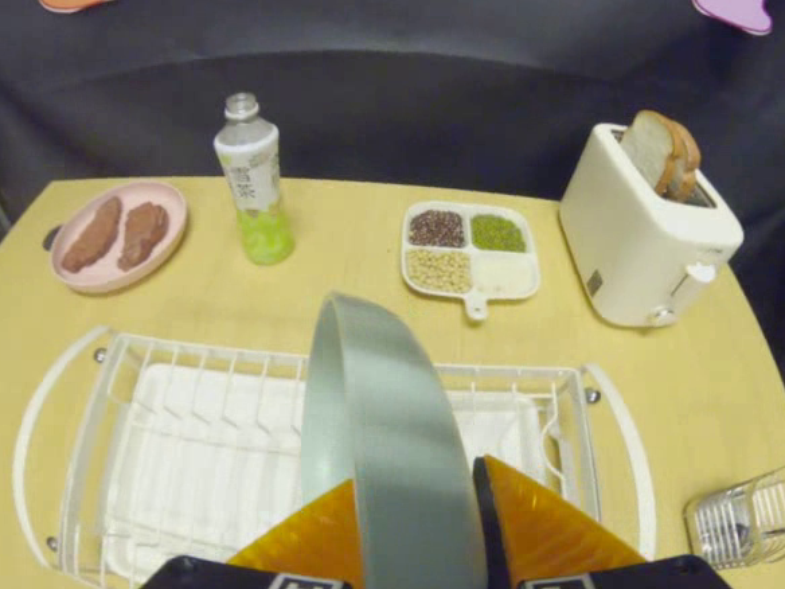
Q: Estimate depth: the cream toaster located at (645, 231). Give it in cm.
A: Roughly 38.3 cm
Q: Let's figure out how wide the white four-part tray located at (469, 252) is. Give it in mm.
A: Roughly 170 mm
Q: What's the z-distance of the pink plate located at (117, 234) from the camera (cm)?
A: Roughly 46.4 cm
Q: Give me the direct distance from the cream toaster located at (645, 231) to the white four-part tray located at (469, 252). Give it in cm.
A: Roughly 22.1 cm
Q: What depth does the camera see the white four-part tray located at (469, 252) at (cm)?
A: Roughly 53.1 cm
